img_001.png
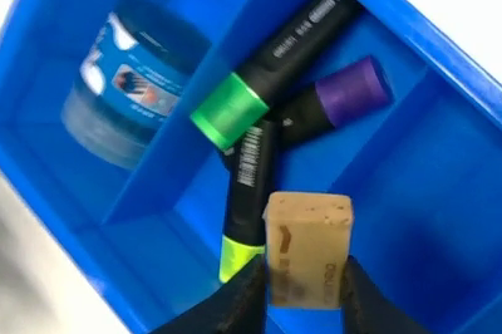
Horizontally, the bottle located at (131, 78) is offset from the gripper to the left.
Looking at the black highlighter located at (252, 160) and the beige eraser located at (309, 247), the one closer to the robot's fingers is the beige eraser.
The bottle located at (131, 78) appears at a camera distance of 24 centimeters.
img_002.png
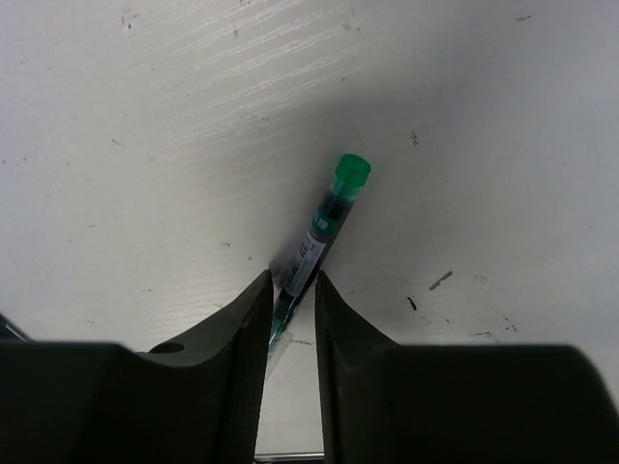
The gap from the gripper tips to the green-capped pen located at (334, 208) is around 4 centimeters.
